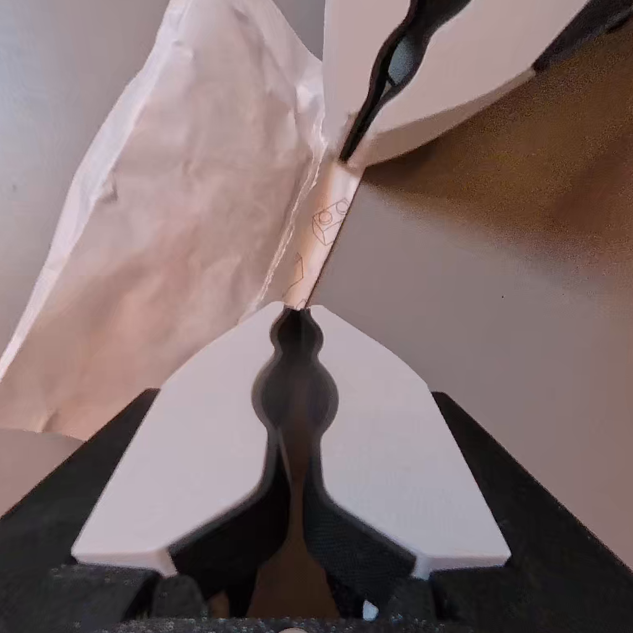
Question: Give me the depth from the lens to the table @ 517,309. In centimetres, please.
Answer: 16.9 centimeters

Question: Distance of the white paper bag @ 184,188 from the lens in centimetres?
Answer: 12.2 centimeters

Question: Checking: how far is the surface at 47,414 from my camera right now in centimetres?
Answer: 11.3 centimeters

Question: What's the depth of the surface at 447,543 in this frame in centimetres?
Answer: 6.3 centimeters

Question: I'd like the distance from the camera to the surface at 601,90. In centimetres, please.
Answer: 18.8 centimeters

